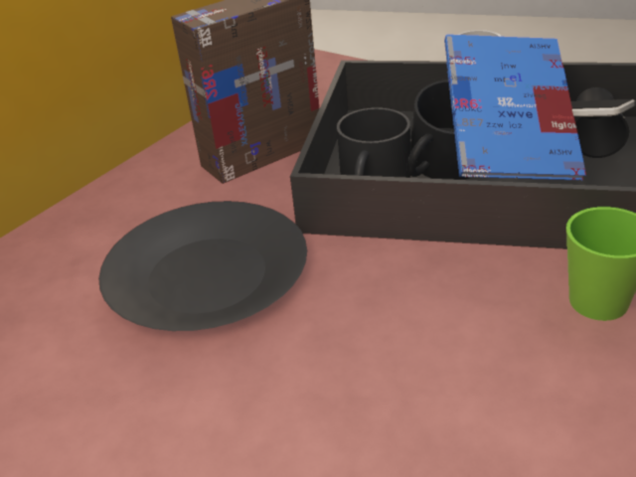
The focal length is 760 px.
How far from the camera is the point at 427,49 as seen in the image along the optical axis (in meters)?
2.91

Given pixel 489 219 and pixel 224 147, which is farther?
pixel 224 147

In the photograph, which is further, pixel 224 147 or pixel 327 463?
pixel 224 147

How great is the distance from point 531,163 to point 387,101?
0.30 meters

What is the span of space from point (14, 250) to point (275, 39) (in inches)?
15.29

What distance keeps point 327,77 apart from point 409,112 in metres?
0.18

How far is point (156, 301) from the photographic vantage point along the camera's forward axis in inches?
30.09

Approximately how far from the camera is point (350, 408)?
637mm

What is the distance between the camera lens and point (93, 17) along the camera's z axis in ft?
3.38

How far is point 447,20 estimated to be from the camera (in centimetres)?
313.2

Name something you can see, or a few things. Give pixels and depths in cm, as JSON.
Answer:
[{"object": "mug", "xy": [374, 152], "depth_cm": 84.1}, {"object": "cup", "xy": [600, 129], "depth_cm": 94.8}]

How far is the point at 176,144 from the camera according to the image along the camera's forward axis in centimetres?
103.6

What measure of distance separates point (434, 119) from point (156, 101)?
1.537 ft

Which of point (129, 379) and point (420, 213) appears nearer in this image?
point (129, 379)

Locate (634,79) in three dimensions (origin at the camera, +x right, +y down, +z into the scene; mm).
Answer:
(402, -201, 961)

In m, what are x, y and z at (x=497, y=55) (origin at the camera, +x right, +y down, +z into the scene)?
(0.207, -0.211, 0.872)

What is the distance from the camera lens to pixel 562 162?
0.80 m

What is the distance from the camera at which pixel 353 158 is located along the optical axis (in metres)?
0.85
